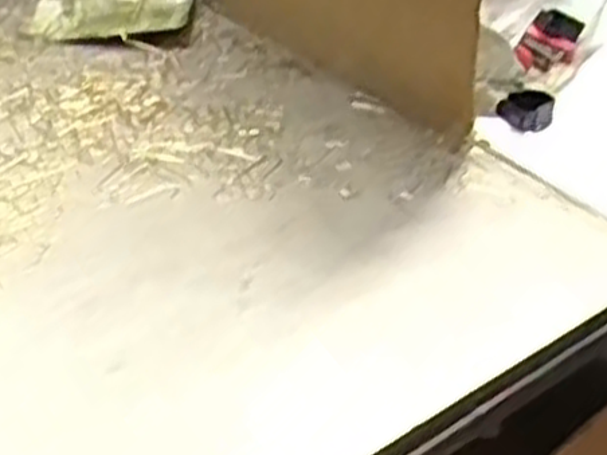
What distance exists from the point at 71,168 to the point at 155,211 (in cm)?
8.4

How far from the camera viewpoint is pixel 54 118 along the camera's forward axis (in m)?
0.739

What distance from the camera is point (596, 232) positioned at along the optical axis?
26.56 inches

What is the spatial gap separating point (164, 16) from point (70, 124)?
170mm

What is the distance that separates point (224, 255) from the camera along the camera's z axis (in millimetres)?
607

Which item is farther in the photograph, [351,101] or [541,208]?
[351,101]

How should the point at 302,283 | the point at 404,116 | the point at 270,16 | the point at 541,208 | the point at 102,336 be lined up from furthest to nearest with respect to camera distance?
1. the point at 270,16
2. the point at 404,116
3. the point at 541,208
4. the point at 302,283
5. the point at 102,336

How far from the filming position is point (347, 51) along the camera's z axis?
2.511 ft

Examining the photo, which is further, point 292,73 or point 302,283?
point 292,73

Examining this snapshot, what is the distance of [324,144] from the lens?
735 mm

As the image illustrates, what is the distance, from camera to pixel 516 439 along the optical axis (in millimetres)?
1272

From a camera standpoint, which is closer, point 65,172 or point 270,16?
point 65,172

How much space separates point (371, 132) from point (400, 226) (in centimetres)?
12.3

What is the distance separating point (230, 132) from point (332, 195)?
0.332 feet

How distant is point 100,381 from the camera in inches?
20.52

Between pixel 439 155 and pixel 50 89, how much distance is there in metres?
0.303

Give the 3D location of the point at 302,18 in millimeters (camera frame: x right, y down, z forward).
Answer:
(-1, -170, 829)

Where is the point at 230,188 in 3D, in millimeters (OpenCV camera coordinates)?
(-50, -26, 674)

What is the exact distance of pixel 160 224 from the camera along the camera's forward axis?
2.047ft

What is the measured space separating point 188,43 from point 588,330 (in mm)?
436

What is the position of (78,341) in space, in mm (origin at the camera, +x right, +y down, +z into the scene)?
(-122, 62, 532)

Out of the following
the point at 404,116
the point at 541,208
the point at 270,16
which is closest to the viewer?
the point at 541,208

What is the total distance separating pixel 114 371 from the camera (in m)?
0.527
